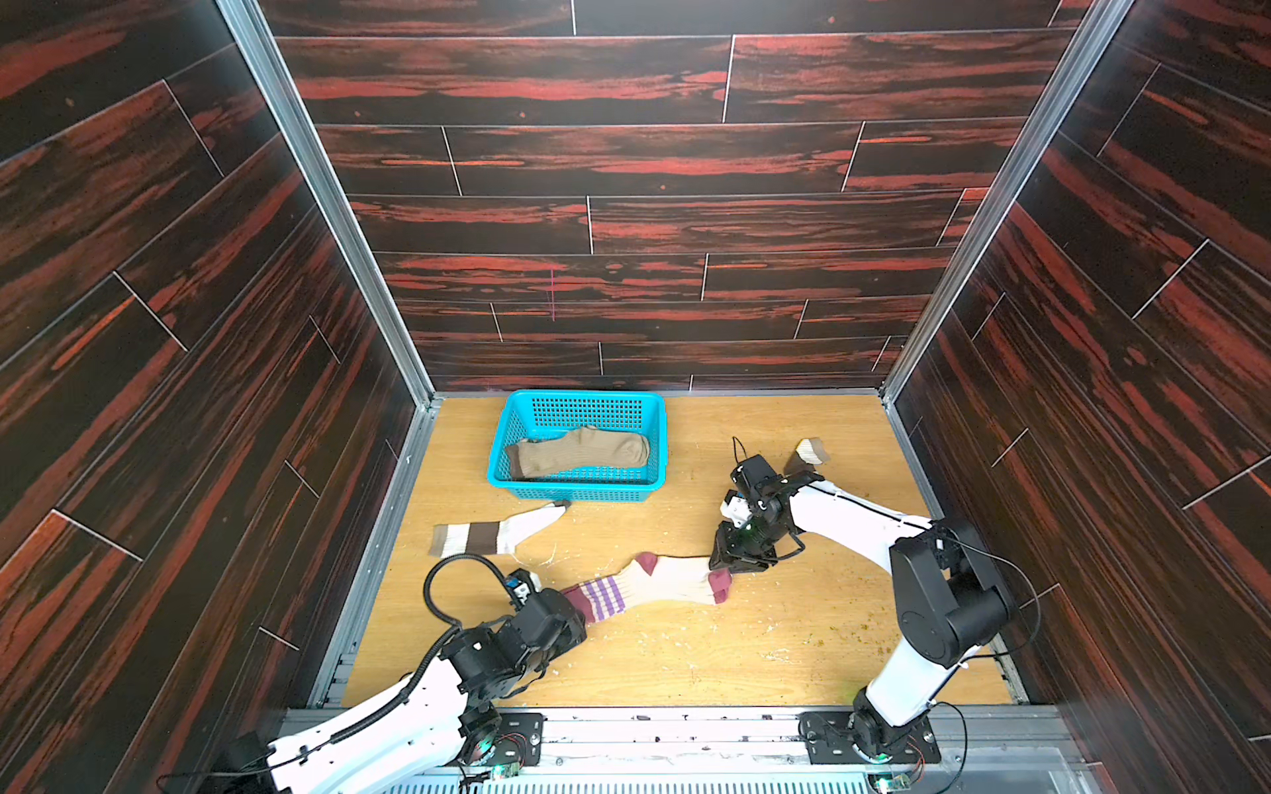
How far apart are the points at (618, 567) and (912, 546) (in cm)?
56.6
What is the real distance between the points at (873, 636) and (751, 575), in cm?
22.9
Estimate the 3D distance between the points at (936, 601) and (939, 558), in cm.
7.2
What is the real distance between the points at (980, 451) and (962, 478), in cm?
7.9
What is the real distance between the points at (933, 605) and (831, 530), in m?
0.15
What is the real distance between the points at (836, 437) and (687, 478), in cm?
37.5
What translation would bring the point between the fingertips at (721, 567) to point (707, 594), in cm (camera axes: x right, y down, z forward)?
-2.8, 4.5, -1.5
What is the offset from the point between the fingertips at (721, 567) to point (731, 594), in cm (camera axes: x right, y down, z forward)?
2.1, 5.2, 0.5
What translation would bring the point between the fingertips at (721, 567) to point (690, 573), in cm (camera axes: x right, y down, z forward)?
-5.6, 1.3, 0.4
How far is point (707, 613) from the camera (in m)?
0.88
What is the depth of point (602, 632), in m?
0.86
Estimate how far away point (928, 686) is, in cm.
55.2
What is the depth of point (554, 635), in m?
0.66
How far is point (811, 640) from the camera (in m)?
0.85
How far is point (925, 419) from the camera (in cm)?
113.1
